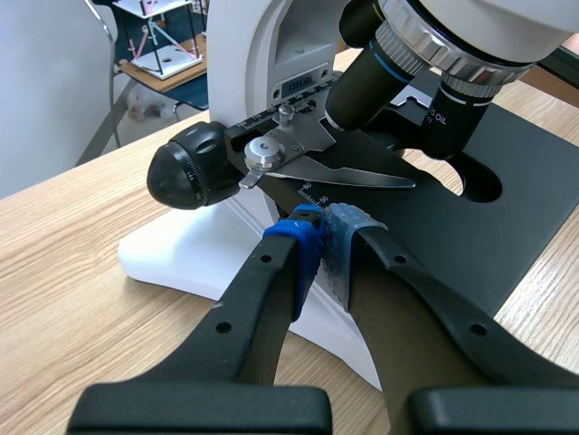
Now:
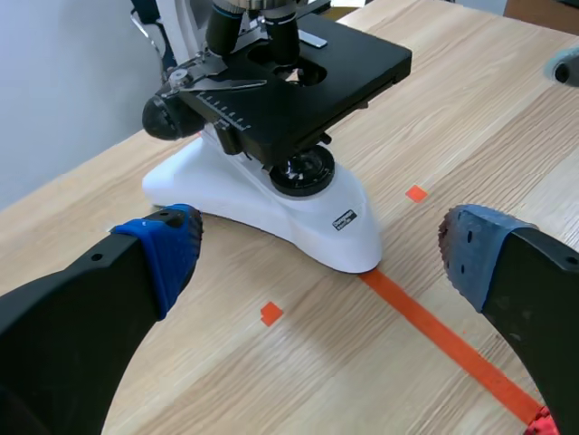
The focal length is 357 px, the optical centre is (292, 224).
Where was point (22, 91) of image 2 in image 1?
out of view
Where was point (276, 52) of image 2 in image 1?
[432, 138]
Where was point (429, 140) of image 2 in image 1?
hidden
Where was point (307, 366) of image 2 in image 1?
out of view
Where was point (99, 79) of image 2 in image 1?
[26, 58]
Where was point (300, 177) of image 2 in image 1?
hidden
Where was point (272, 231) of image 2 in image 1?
[316, 341]
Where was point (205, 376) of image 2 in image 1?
out of view
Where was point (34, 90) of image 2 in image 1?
out of view
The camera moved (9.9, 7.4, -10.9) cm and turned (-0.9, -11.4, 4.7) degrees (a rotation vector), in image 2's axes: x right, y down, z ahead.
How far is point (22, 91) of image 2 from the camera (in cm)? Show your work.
Match in image 1: out of view, so can't triangulate
Depth by eye ≈ 109.0 cm
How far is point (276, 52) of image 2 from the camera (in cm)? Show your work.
Match in image 1: (432, 138)
Lens distortion: small
Corrected for the turn = (432, 138) rotated by (0.9, 11.4, -4.7) degrees = (514, 107)
Disparity in x = 514 - 276 = 238 px
Pixels from centre = 514 - 292 = 222 px
Depth = (focal length · move right - pixels from centre · move ahead) / disparity = (357 · 9.9 - 222 · (-10.9)) / 238 = (3534.3 - (-2419.8)) / 238 = 5954.1 / 238 = 25.0 cm
